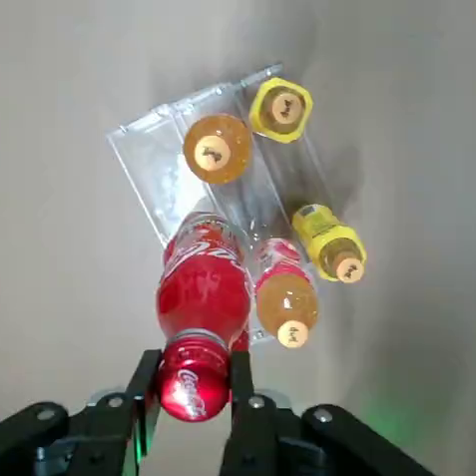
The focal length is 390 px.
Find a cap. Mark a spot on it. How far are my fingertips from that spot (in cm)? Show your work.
Where the fingertips would meet: at (197, 370), depth ≈ 15.6 cm
Cap: at (193, 369), depth ≈ 13.8 cm
Ahead = object depth - fingertip depth = 13.8 - 15.6 = -1.8 cm
Right of the fingertips ≈ -0.1 cm
Down from the fingertips ≈ -0.6 cm
Distance = √(ahead² + right² + down²) = √((-1.8)² + (-0.1)² + (-0.6)²) = 1.9 cm
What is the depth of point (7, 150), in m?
0.623
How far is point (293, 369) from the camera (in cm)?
70.9
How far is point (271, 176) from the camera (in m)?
0.608
